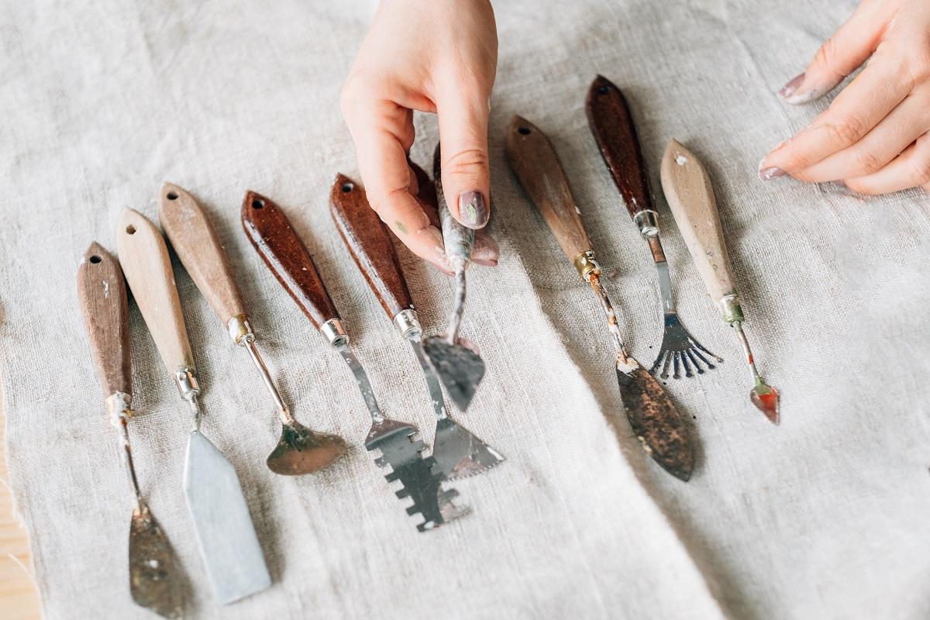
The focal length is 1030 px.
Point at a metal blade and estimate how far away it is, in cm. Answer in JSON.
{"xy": [223, 523], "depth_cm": 50.1}
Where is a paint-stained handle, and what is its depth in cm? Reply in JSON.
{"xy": [697, 217], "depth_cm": 56.8}
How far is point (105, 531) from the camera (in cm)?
50.3
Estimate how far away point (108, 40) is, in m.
0.672
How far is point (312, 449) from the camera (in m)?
0.520
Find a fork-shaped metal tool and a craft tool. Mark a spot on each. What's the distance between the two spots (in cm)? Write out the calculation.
Fork-shaped metal tool: pixel (328, 322), depth ≈ 54.5 cm
Craft tool: pixel (200, 457), depth ≈ 51.7 cm
Difference across the image ≈ 9.1 cm
Depth difference = 54.5 - 51.7 = 2.8 cm
Total distance = sqrt(difference across the image^2 + depth difference^2) = sqrt(9.1^2 + 2.8^2) = 9.5 cm
